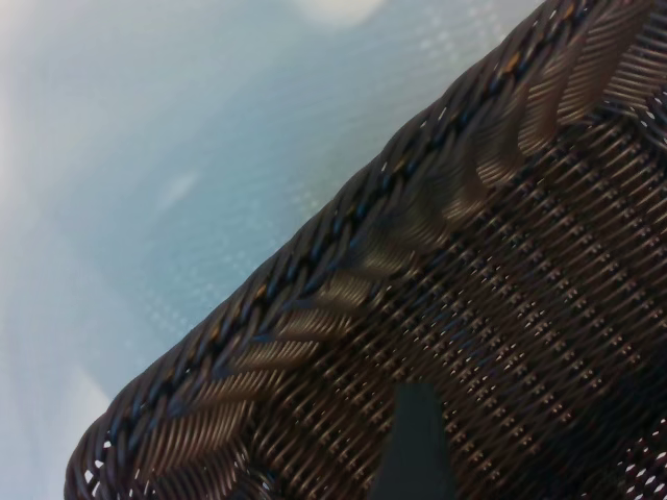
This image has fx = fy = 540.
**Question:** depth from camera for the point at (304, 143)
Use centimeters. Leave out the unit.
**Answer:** 26.9

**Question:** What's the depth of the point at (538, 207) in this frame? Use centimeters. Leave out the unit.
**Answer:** 25.4

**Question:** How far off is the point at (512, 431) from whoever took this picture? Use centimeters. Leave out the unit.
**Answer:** 26.7

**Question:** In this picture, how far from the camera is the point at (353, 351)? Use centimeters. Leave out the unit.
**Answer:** 26.6

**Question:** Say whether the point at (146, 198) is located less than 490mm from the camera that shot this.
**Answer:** Yep

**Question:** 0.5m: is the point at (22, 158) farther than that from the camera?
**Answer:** Nope

